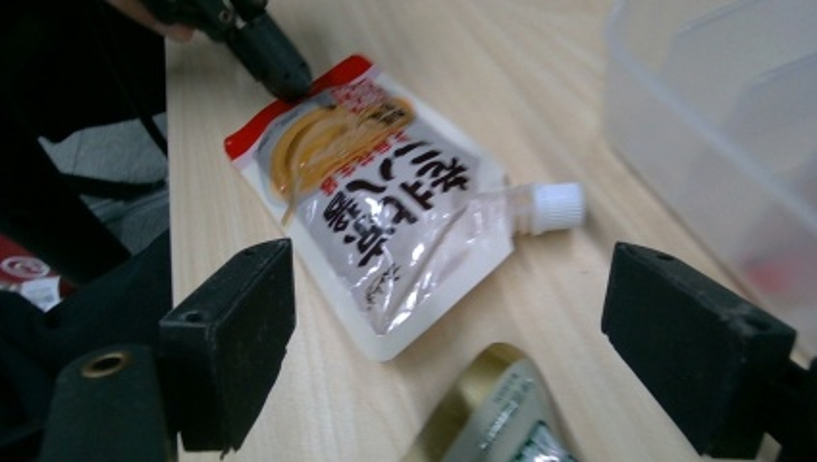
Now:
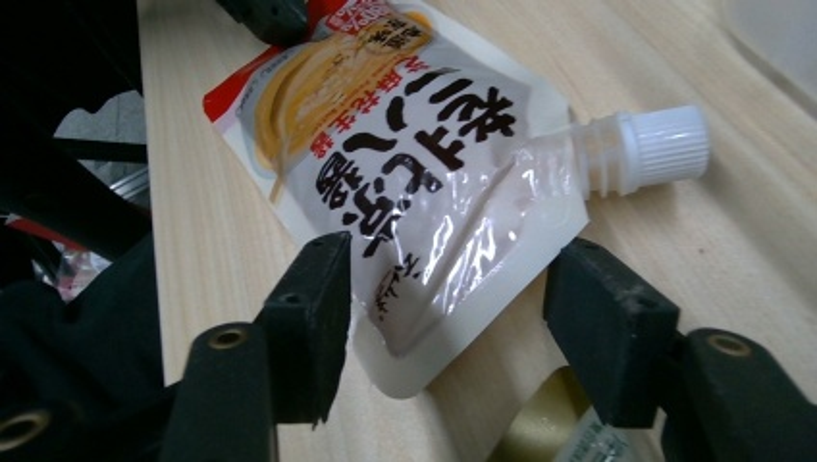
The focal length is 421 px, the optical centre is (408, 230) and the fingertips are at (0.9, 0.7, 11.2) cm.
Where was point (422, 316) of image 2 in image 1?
[399, 308]
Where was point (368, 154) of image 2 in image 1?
[365, 195]
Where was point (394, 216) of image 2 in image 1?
[383, 239]
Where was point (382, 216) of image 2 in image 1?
[374, 238]
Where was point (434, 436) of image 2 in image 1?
[399, 393]
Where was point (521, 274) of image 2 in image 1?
[466, 282]
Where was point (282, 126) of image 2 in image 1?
[295, 168]
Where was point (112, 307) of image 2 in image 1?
[100, 314]
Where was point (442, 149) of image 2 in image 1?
[418, 195]
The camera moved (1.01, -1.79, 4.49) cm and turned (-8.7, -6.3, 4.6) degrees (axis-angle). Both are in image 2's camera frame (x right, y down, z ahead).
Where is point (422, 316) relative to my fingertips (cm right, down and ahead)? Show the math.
Same point in image 1: (399, 308)
Lens distortion: small
Without the rotation = (399, 308) rotated by (8.7, 6.3, -4.6) degrees = (449, 242)
Shift in y = 242 - 316 = -74 px
Pixels from centre = 242 - 230 = 12 px
Depth = (focal length · move down - pixels from centre · move ahead) / shift = (421 · (-1.79) - 12 · 4.49) / (-74) = (-753.59 - 53.88) / (-74) = -807.47 / (-74) = 10.9 cm
Right of the camera = (x - centre x) · depth / focal length = (422 - 408) · 10.9 / 421 = 0.4 cm
Down from the camera = (y - centre y) · depth / focal length = (316 - 230) · 10.9 / 421 = 2.2 cm
Offset = (right, down, depth) - fingertips = (0.4, 2.2, 10.9) - (0.9, 0.7, 11.2) = (-0.5, 1.5, -0.3) cm
Is that point where the fingertips would close? maybe
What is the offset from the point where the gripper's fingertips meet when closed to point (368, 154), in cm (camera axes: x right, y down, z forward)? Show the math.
Same point in image 1: (365, 195)
Lens distortion: small
Without the rotation = (365, 195) rotated by (8.7, 6.3, -4.6) degrees = (406, 131)
Shift in x = 406 - 368 = 38 px
Pixels from centre = 406 - 408 = -2 px
Depth = (focal length · move right - pixels from centre · move ahead) / shift = (421 · 1.01 - (-2) · 4.49) / 38 = (425.21 - (-8.98)) / 38 = 434.19 / 38 = 11.4 cm
Right of the camera = (x - centre x) · depth / focal length = (368 - 408) · 11.4 / 421 = -1.1 cm
Down from the camera = (y - centre y) · depth / focal length = (154 - 230) · 11.4 / 421 = -2.1 cm
Offset = (right, down, depth) - fingertips = (-1.1, -2.1, 11.4) - (0.9, 0.7, 11.2) = (-2.0, -2.8, 0.2) cm
Is that point where the fingertips would close? no
